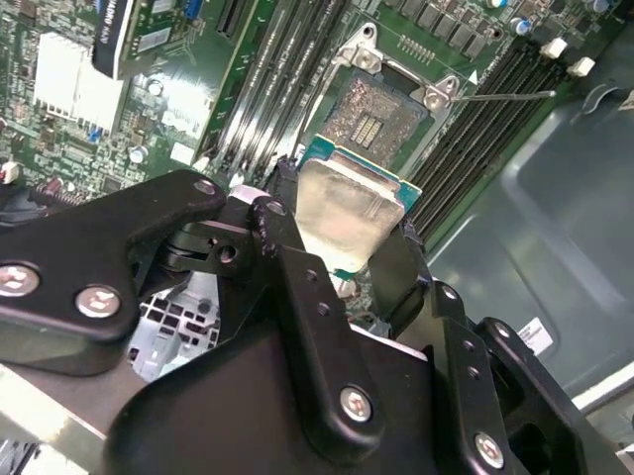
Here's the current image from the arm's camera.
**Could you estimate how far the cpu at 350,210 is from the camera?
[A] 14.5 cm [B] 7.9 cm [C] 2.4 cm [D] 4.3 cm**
A

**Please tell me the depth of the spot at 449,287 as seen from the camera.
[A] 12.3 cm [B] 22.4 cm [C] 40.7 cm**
A

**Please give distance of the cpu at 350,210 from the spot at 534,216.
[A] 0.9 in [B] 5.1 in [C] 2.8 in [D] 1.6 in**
B

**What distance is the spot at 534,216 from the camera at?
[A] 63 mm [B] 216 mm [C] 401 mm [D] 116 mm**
B

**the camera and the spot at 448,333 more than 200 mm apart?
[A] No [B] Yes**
A

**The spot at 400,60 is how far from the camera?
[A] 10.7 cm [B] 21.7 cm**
B

